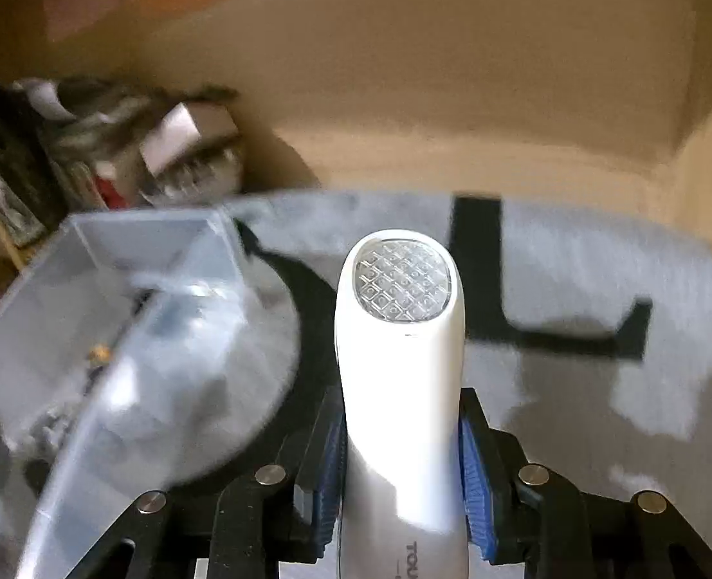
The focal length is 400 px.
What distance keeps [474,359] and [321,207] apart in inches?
7.49

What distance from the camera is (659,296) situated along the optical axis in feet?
0.689

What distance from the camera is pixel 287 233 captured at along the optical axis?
31.6cm

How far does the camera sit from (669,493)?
12.9 cm

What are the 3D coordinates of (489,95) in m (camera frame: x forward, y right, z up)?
(0.299, 0.110, 0.168)

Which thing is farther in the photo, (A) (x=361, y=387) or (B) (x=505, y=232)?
(B) (x=505, y=232)

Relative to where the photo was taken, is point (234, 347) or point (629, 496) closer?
point (629, 496)

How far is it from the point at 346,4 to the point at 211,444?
338mm

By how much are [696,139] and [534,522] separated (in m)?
0.340

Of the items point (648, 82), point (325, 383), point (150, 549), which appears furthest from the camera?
point (648, 82)

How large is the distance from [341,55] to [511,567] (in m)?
0.379

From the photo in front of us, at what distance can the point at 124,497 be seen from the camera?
17.1 centimetres

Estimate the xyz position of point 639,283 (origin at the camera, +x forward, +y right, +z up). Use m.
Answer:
(0.221, 0.192, 0.006)

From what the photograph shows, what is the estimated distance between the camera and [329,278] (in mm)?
273

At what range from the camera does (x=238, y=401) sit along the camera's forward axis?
0.211m

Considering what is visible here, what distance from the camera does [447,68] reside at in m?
0.293

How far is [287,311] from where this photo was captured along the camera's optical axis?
0.256 metres

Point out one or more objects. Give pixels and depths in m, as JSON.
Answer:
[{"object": "bin", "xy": [85, 365], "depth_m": 0.243}]
